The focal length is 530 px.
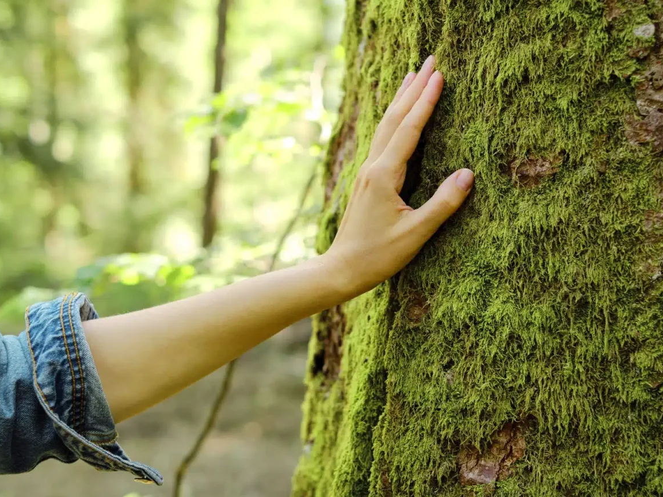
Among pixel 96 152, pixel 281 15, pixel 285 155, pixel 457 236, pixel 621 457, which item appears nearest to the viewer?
pixel 621 457

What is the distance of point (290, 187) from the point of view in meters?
9.21

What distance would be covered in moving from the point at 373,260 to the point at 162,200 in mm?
10829

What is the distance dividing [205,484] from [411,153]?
15.7 feet

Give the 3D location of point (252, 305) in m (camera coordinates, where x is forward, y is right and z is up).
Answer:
(1.20, -0.18, -0.13)

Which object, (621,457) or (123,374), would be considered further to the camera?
(123,374)

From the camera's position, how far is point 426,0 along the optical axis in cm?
120

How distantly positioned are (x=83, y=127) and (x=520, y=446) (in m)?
14.0

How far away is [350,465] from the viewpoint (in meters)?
1.27

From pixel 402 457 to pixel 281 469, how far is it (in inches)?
177

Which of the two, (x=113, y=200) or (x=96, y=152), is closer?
(x=113, y=200)

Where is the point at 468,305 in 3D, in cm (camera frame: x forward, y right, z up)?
(111, 29, -12)

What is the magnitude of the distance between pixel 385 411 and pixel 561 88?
79 cm

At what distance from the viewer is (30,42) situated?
38.5ft

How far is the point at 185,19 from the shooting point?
40.9 ft

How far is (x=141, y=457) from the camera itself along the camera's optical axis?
537cm

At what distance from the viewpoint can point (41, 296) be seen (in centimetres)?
249

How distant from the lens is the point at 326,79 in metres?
3.34

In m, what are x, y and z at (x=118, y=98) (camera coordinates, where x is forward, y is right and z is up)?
(18.12, -7.21, 5.07)

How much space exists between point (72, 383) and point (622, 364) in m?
1.09

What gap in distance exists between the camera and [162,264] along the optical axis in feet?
7.61

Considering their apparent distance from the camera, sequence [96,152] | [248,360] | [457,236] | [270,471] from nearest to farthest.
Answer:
[457,236]
[270,471]
[248,360]
[96,152]

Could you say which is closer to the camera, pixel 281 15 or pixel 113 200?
pixel 281 15
